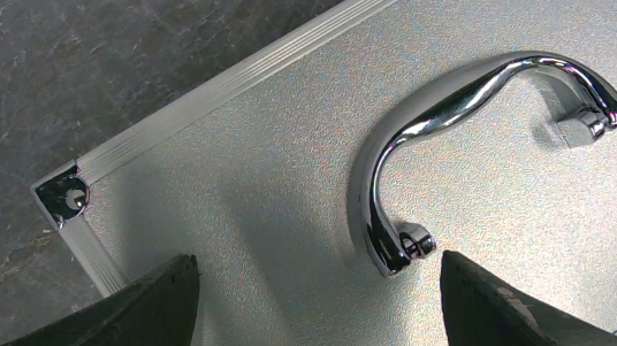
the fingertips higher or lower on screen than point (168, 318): higher
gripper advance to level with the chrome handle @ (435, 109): 4cm
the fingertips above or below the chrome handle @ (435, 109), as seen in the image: below
